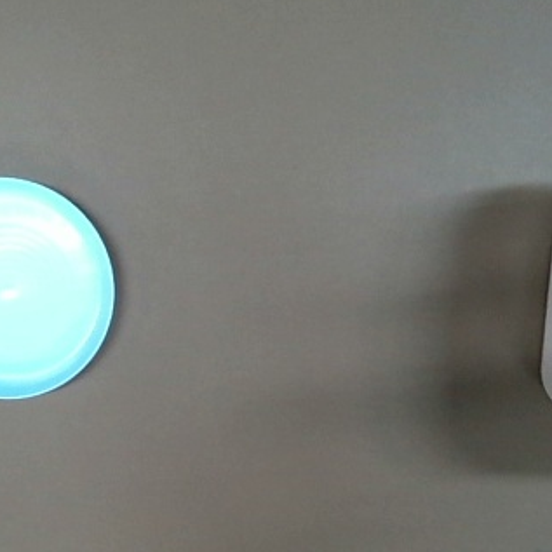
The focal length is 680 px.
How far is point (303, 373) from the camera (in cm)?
59.3
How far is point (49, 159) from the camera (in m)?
0.562
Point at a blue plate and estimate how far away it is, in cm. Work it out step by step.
Location: (6, 289)
Endpoints: (5, 178), (5, 397)
Size in the image = 397 − 178 = 219 px
True size ≈ 18.3 cm
Depth = focal length × true size / size in the image = 680 × 18.3 / 219 = 56.8 cm
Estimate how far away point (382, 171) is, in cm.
56.6
